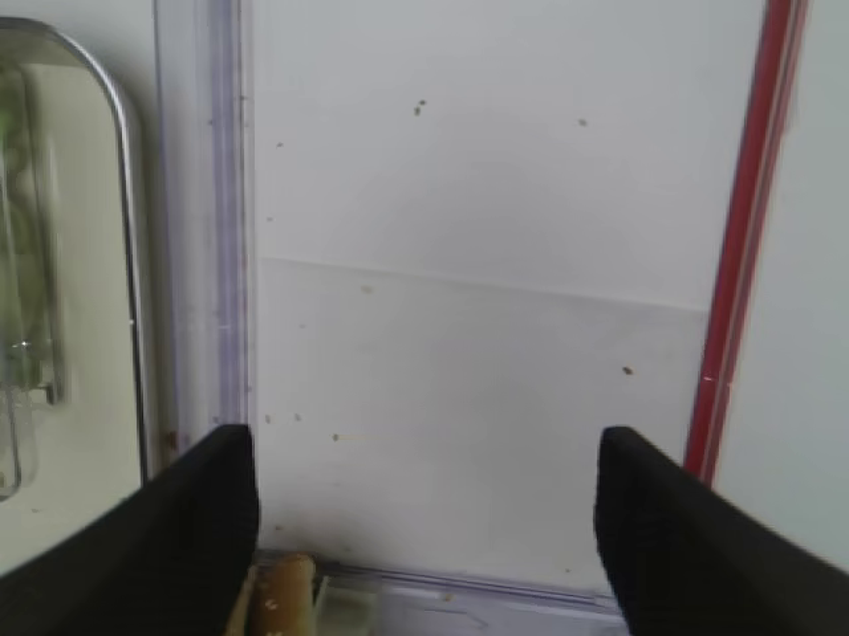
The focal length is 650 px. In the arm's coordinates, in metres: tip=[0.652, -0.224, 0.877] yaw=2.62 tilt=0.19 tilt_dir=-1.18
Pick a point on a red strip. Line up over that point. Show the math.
Red strip: pixel (735, 264)
Where the gripper would land: (472, 318)
Offset right in the image ≈ 0.082 m
Offset up in the image ≈ 0.020 m
Image right, in the arm's axes = (cos(yaw), sin(yaw)) = (cos(2.62), sin(2.62)) = (-0.867, 0.498)
Image up, in the arm's axes = (-sin(yaw), cos(yaw)) = (-0.498, -0.867)
Move = offset right × image right + offset up × image up = 0.082 × (-0.867, 0.498) + 0.020 × (-0.498, -0.867) = (-0.081, 0.023) m
Goal = tip + move = (0.652, -0.224) + (-0.081, 0.023) = (0.571, -0.201) m
Distance to move = √((-0.081)² + 0.023²) = 0.084 m
Lined up before moving (within 0.02 m)? 0.084 ≥ 0.02, so no
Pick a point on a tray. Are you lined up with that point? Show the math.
Tray: pixel (128, 200)
Where the gripper would land: (472, 318)
Offset right in the image ≈ -0.114 m
Offset up in the image ≈ 0.037 m
Image right, in the arm's axes = (cos(yaw), sin(yaw)) = (cos(2.62), sin(2.62)) = (-0.867, 0.498)
Image up, in the arm's axes = (-sin(yaw), cos(yaw)) = (-0.498, -0.867)
Move = offset right × image right + offset up × image up = -0.114 × (-0.867, 0.498) + 0.037 × (-0.498, -0.867) = (0.080, -0.089) m
Goal = tip + move = (0.652, -0.224) + (0.080, -0.089) = (0.732, -0.313) m
Distance to move = √(0.080² + (-0.089)²) = 0.120 m
Lined up (within 0.02 m)? 0.120 ≥ 0.02, so no
